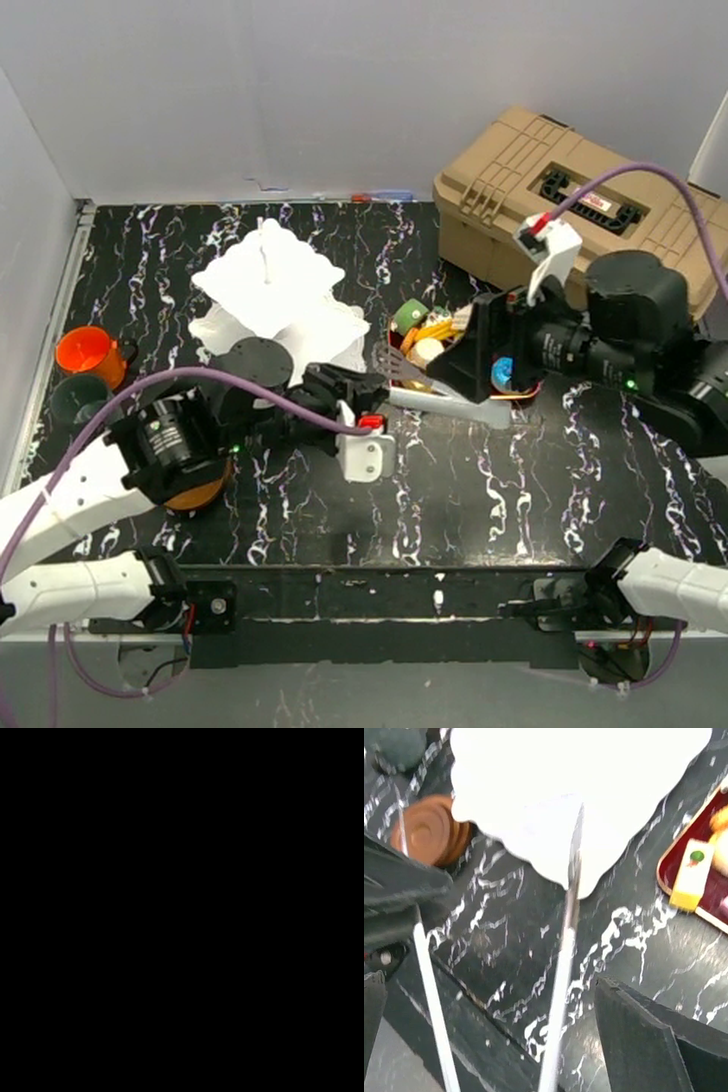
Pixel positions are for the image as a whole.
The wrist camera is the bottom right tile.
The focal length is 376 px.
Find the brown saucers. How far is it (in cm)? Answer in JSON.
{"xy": [428, 829], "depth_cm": 55.7}
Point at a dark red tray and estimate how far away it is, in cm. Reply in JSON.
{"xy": [668, 872], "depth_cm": 43.6}
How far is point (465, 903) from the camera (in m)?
0.550
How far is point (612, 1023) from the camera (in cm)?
12.4
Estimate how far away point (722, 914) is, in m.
0.394
